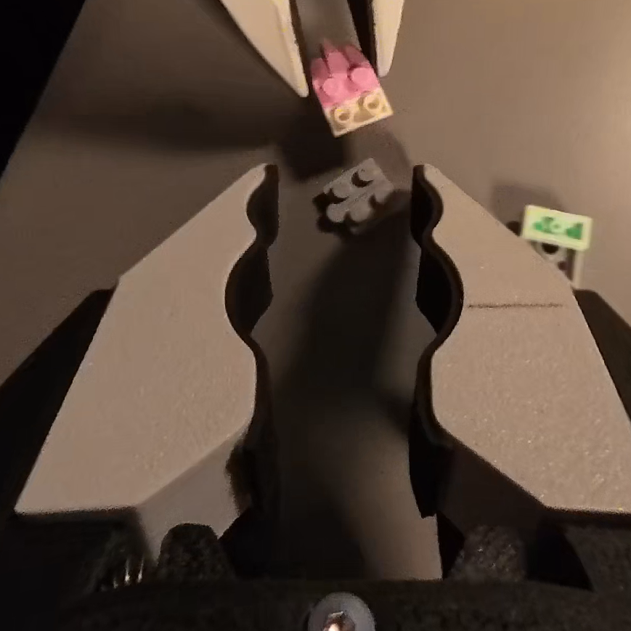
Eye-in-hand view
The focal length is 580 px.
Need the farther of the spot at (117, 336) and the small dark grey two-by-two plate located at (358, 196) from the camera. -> Between the spot at (117, 336) and the small dark grey two-by-two plate located at (358, 196), the more distant from the lens is the small dark grey two-by-two plate located at (358, 196).
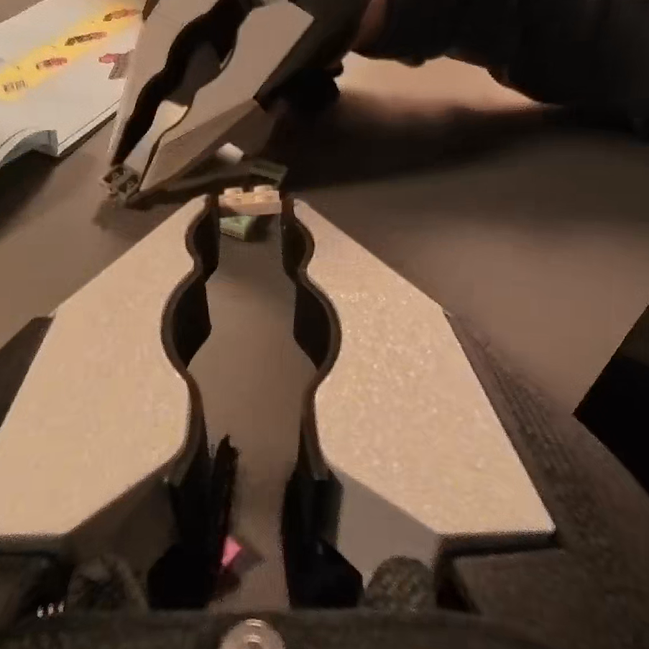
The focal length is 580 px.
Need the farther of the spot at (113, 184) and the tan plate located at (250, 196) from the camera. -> Between the spot at (113, 184) and the tan plate located at (250, 196), the more distant from the lens is the spot at (113, 184).
